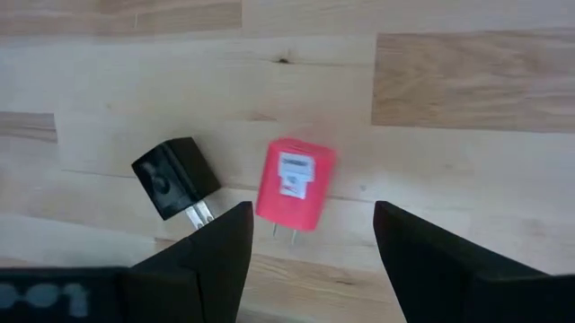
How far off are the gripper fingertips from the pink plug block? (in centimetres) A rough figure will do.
Around 3 centimetres to the pink plug block.
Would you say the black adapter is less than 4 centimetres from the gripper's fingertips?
no
